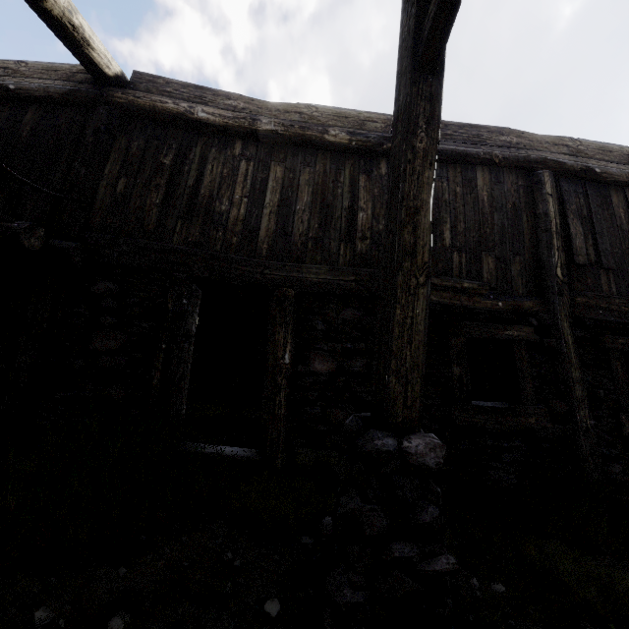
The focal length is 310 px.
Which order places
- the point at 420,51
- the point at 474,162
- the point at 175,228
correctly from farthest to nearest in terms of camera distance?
the point at 474,162, the point at 175,228, the point at 420,51

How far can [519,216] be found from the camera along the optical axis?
16.7 feet

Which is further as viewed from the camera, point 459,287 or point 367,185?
point 367,185

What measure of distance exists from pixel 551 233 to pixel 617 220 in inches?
54.6

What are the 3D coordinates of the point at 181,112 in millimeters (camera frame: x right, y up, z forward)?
(-2079, 3153, 4910)

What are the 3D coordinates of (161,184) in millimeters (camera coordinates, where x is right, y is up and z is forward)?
(-2265, 1930, 4660)

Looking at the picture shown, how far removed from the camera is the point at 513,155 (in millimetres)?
5246

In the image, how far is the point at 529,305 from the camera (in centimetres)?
475

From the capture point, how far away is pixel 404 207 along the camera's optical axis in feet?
7.51

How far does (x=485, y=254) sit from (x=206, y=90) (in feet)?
17.2

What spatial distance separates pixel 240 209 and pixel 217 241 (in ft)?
2.01

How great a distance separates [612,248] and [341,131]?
480 centimetres

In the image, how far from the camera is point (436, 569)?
6.37ft

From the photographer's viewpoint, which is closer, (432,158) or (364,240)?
(432,158)

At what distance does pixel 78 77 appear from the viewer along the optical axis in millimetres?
4969

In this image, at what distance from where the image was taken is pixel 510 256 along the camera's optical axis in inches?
195

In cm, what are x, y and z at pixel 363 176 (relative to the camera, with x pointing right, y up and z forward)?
(78, 223, 507)

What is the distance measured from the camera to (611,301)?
4844mm

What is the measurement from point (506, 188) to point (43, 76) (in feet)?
25.0

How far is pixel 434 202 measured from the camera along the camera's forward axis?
5.02 metres

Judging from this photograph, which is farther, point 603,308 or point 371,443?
point 603,308

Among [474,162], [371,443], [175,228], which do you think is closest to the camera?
[371,443]

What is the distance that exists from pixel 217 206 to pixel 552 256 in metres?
5.19
